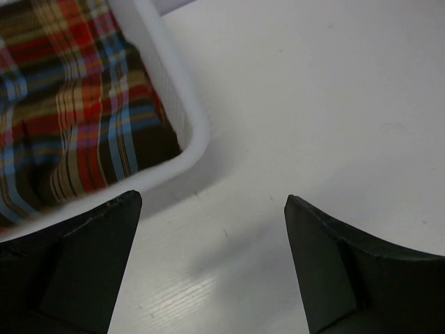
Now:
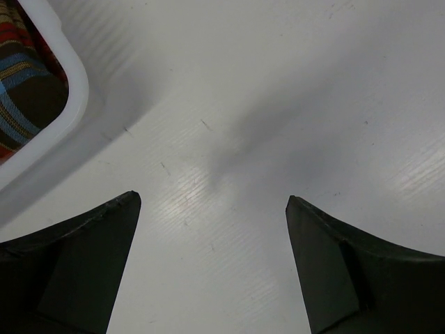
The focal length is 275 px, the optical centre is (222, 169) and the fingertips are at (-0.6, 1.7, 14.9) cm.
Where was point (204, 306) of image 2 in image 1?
out of view
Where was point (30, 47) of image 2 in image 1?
[157, 105]
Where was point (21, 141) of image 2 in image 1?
[118, 178]
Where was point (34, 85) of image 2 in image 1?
[154, 131]
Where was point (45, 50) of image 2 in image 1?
[160, 111]
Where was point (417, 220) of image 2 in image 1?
out of view
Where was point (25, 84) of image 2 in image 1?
[148, 129]
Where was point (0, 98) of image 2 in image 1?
[124, 136]
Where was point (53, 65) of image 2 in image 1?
[166, 123]
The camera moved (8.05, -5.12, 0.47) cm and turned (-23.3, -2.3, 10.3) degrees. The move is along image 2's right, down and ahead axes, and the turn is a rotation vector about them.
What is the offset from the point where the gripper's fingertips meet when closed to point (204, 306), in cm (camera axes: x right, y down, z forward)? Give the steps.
Match in image 1: out of view, so can't triangulate
Depth ≈ 30.7 cm
Right of the camera = (x - centre x) × depth / focal length = (204 - 222) × 30.7 / 275 = -2.0 cm
Down from the camera = (y - centre y) × depth / focal length = (306 - 169) × 30.7 / 275 = 15.3 cm
From the fingertips = (right, down, depth) - fingertips = (-2.0, 15.3, 30.7) - (-0.6, 1.7, 14.9) = (-1.4, 13.6, 15.8) cm
If I closed now, would that point be between the fingertips? no
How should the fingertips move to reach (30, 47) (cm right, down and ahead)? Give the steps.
Match in image 1: (157, 105)
Lens distortion: small
Without the rotation = (157, 105) rotated by (23.3, 2.3, -10.3) degrees = (134, -16)
Disparity in x = 134 - 30 = 104 px
Pixels from centre = 134 - 222 = -88 px
Depth = (focal length × move right - pixels from centre × move ahead) / disparity = (275 × 8.05 - (-88) × 0.47) / 104 = (2213.75 - (-41.36)) / 104 = 2255.11 / 104 = 21.7 cm
Right of the camera ≈ -15.4 cm
Down from the camera ≈ -9.7 cm
From the fingertips = (right, down, depth) - fingertips = (-15.4, -9.7, 21.7) - (-0.6, 1.7, 14.9) = (-14.8, -11.4, 6.8) cm
If I closed now, would that point be between the fingertips? no
